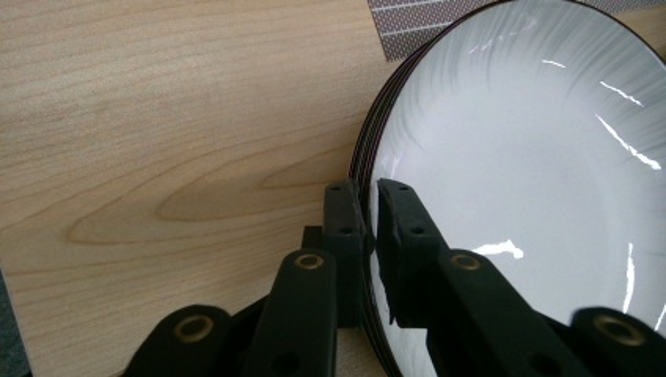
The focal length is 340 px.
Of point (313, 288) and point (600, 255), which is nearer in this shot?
point (313, 288)

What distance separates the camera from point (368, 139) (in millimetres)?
92

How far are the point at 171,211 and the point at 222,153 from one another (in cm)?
2.9

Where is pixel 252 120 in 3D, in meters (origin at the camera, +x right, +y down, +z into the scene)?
(-0.033, -0.028, 0.139)

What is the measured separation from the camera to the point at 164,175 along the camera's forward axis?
0.416 ft

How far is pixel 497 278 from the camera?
2.60 inches

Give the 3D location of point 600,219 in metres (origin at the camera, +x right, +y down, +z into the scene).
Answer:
(0.132, 0.015, 0.167)

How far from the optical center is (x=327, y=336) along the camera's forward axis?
53 mm

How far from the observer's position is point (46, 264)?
11.3 cm

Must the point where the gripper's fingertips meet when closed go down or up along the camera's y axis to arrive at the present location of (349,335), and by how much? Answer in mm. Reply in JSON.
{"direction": "down", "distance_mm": 53}

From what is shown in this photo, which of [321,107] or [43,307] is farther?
[321,107]

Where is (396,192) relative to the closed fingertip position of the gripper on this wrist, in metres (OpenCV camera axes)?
(0.007, -0.007, -0.022)

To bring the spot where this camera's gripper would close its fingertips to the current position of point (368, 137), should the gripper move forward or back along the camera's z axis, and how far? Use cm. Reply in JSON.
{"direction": "back", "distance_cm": 2.2}

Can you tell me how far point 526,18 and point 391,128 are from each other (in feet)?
0.225

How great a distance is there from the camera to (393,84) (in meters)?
0.096

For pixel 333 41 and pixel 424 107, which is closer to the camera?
pixel 424 107

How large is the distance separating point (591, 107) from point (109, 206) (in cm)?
21.2

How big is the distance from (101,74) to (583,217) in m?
0.218

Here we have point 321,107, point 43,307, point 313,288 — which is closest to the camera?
point 313,288

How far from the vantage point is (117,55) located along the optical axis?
126 mm

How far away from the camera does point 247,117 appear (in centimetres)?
13.8

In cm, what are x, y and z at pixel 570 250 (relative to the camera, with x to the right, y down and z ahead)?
(11.4, 2.9, 16.3)

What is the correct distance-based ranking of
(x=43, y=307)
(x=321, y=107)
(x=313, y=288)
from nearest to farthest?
(x=313, y=288) → (x=43, y=307) → (x=321, y=107)

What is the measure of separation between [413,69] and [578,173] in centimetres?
12.4

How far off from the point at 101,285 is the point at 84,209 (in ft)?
0.088

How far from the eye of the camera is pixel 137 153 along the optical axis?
4.91 inches

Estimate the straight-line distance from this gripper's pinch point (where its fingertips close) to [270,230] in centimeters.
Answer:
4.3
